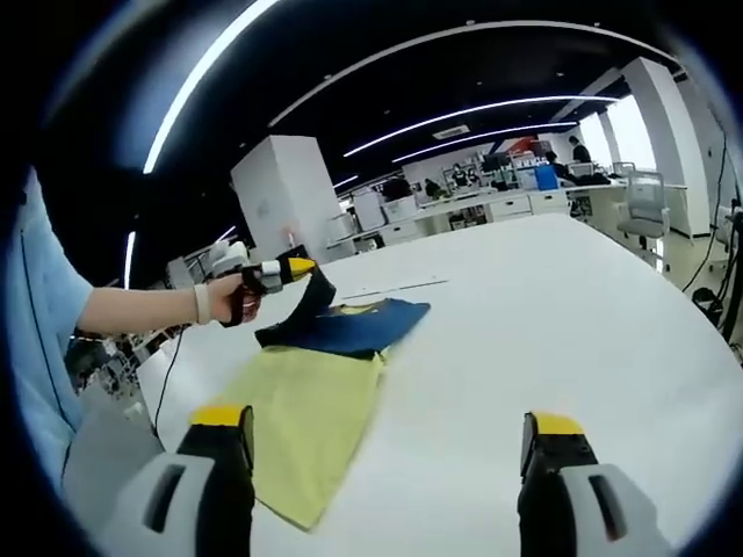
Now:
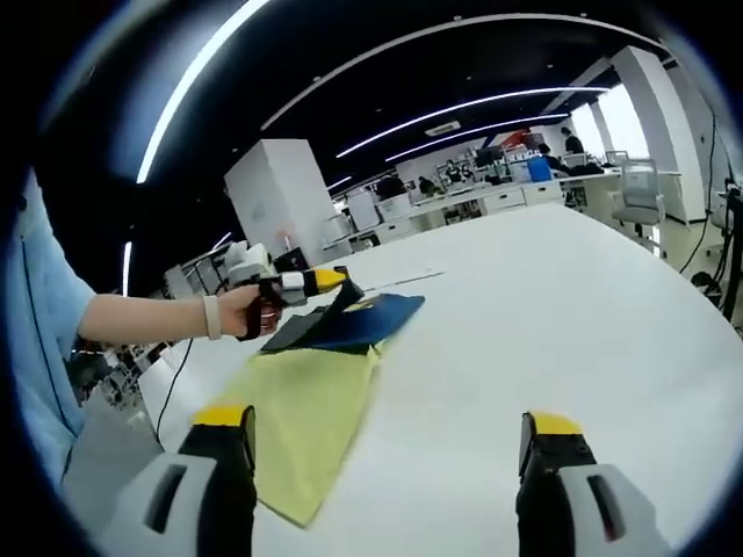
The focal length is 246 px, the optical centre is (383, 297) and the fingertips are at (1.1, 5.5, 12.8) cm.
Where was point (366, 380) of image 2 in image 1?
[371, 386]
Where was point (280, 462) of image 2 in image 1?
[281, 464]
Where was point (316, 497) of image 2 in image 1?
[319, 501]
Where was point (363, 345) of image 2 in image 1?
[368, 351]
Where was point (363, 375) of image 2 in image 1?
[369, 381]
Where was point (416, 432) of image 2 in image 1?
[421, 439]
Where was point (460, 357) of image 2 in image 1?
[465, 367]
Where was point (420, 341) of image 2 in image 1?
[426, 349]
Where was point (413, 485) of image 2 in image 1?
[418, 491]
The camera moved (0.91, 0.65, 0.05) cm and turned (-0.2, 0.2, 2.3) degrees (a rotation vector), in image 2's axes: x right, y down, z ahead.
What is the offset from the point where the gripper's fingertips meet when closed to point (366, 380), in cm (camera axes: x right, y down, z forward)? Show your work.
Match in image 1: (371, 386)
Lens distortion: small
Corrected for the turn = (371, 386) rotated by (0.2, -0.2, -2.3) degrees = (374, 385)
Shift in x = 374 − 366 = 8 px, too small to triangulate
Depth ≈ 27.2 cm
Right of the camera ≈ -2.0 cm
Down from the camera ≈ 9.5 cm
From the fingertips = (right, down, depth) − fingertips = (-2.0, 9.5, 27.2) − (1.1, 5.5, 12.8) = (-3.1, 4.0, 14.4) cm
Is that point where the fingertips would close? no
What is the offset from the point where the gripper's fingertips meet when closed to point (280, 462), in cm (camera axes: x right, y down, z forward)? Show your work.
Match in image 1: (281, 464)
Lens distortion: too large to triangulate
Depth ≈ 19.1 cm
Right of the camera ≈ -10.4 cm
Down from the camera ≈ 16.7 cm
From the fingertips = (right, down, depth) − fingertips = (-10.4, 16.7, 19.1) − (1.1, 5.5, 12.8) = (-11.5, 11.2, 6.3) cm
Is that point where the fingertips would close? no
